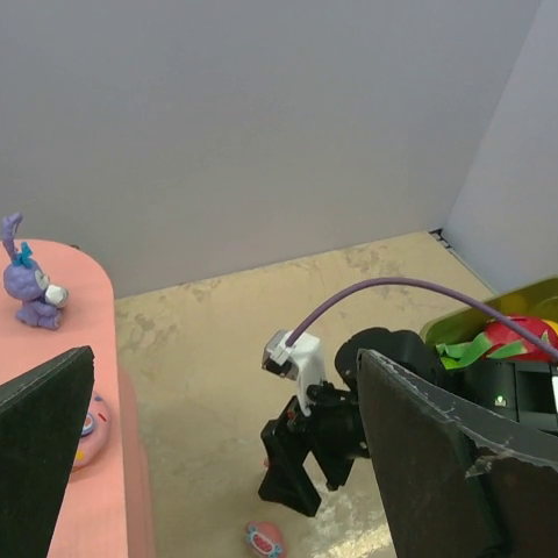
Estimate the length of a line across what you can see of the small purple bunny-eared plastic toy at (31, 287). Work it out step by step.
Physical span ≈ 8.2 cm
Endpoints: (2, 239), (56, 329)
Span in the image = √((56 − 2)² + (329 − 239)²) = 105 px
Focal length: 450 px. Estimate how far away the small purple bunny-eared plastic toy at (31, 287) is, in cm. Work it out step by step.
Distance = focal length × physical span ÷ span in the image = 450 × 8.2 ÷ 105 = 35.1 cm
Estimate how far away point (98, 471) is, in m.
0.29
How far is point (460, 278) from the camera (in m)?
0.98
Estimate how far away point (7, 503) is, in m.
0.09
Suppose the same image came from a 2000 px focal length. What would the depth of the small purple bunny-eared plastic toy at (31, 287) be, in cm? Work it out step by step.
Distance = focal length × physical span ÷ span in the image = 2000 × 8.2 ÷ 105 = 156.2 cm
